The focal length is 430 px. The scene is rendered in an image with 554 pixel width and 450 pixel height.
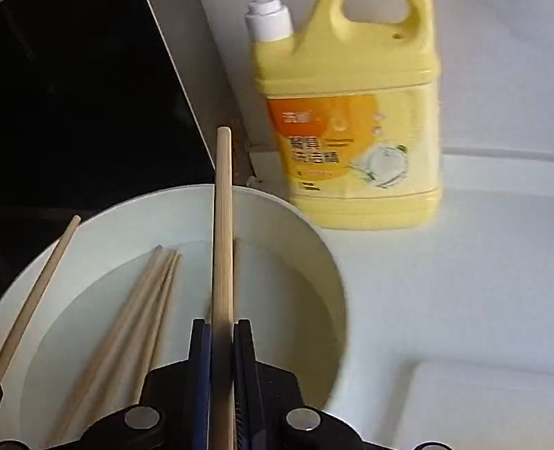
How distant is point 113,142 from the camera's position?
1.347 ft

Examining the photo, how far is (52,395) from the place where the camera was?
0.952 ft

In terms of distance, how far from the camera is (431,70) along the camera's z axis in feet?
0.893

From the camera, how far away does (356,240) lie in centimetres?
38.6

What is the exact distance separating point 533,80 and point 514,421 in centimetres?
27.6

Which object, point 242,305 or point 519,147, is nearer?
point 242,305

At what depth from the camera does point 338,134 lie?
31.8 centimetres

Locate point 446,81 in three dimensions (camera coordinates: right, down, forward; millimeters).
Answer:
(155, -128, 348)

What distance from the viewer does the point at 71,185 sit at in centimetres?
48.7

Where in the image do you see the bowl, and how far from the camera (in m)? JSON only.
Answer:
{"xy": [320, 264], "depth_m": 0.293}

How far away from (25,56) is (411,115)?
36.9cm

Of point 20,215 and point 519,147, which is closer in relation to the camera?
point 519,147

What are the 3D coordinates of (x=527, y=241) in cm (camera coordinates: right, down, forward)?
(22.6, 1.3, 33.6)

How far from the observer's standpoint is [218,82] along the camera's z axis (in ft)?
1.306

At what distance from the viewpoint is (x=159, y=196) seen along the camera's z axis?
36.5 cm

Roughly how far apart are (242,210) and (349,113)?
11.9 cm

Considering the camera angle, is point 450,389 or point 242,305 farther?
point 242,305

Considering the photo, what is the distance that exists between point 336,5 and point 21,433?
403 millimetres

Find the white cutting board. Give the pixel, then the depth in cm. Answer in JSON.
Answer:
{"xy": [527, 417], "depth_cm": 21.9}
